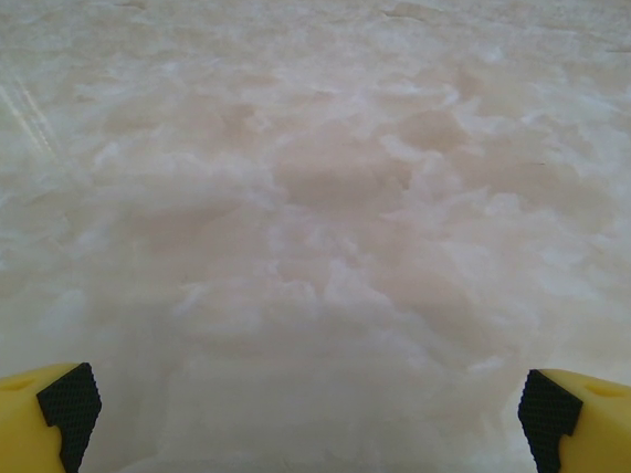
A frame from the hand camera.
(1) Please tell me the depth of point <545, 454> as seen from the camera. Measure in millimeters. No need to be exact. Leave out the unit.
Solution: 88
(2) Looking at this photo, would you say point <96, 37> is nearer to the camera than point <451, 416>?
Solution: no
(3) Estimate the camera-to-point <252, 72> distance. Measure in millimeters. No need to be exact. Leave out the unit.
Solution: 280
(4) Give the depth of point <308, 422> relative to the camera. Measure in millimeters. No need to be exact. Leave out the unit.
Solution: 149
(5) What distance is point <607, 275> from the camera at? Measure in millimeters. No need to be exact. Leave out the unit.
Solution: 190
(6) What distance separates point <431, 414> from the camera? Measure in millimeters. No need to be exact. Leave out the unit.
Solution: 152
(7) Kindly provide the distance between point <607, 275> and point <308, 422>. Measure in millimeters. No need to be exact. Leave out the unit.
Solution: 143
